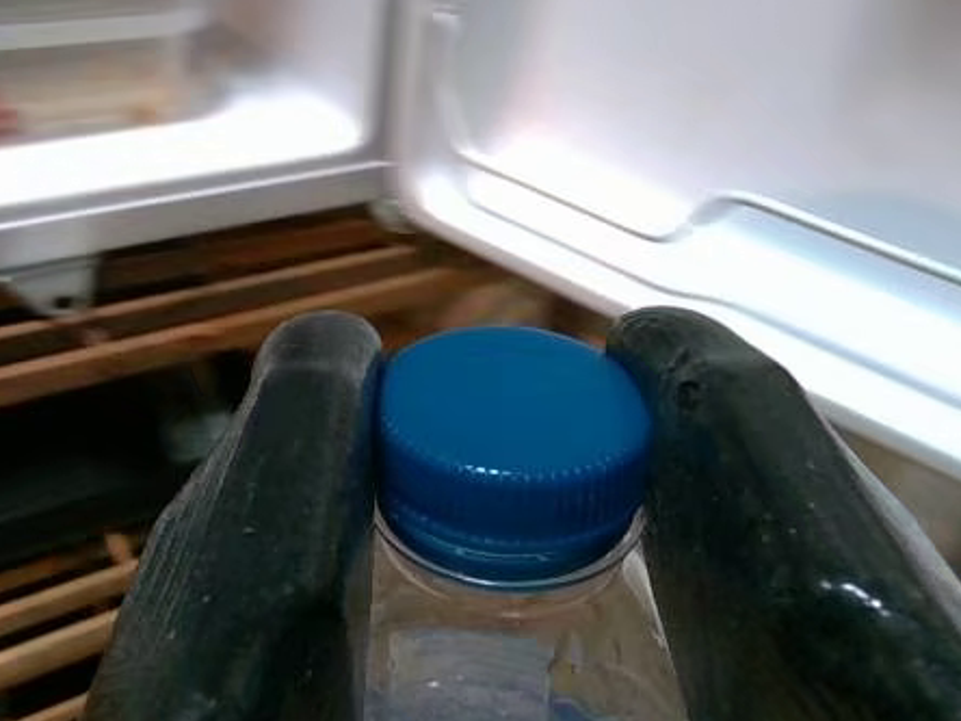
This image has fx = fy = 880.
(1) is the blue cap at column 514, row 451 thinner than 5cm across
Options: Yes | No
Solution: Yes
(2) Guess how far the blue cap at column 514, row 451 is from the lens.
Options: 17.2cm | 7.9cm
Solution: 7.9cm
